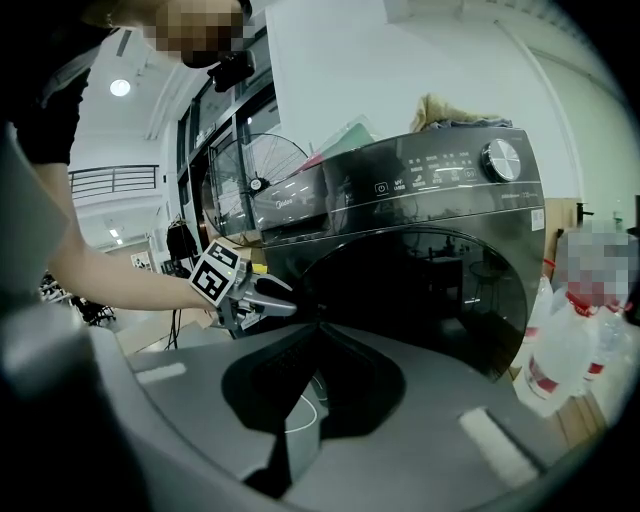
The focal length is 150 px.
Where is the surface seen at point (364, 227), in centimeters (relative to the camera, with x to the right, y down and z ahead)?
(6.9, -3.9, 22.6)

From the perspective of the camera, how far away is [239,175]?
1.605m

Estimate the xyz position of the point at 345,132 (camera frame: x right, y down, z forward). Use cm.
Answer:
(4.4, -20.4, 21.6)

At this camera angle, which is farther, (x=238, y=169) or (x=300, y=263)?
(x=238, y=169)

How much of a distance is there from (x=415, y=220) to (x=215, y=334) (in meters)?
1.588

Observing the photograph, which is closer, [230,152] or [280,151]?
[280,151]

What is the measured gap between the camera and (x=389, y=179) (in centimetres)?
19.3

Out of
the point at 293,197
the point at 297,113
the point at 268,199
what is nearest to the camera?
the point at 293,197

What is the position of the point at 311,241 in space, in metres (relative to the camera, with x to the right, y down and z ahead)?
(-0.015, -0.021, 0.281)

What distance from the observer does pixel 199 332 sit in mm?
1165

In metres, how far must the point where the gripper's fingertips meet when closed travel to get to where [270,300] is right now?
0.186

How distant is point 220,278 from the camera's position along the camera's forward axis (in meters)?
0.212

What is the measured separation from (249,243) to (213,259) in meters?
1.071

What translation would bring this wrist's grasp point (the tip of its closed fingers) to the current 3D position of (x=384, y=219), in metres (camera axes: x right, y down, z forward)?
(0.102, -0.102, 0.103)

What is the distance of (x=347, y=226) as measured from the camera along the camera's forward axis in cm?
23.9

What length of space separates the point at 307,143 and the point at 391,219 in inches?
42.58

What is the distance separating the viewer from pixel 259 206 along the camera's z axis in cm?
33.7

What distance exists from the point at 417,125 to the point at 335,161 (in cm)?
15.9

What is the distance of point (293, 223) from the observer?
296 millimetres

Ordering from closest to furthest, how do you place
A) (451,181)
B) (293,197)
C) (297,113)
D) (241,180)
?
(451,181) < (293,197) < (297,113) < (241,180)

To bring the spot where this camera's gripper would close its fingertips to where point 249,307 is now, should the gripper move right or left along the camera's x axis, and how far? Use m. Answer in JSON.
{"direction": "left", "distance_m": 0.124}

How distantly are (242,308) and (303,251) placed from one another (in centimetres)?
16.1

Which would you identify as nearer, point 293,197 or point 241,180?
point 293,197

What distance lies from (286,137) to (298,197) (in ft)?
3.665

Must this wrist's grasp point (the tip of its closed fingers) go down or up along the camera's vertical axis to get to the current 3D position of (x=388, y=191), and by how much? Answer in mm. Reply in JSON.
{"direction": "up", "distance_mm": 141}

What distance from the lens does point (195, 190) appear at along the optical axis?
7.768 feet

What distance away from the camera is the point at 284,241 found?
32.0 centimetres
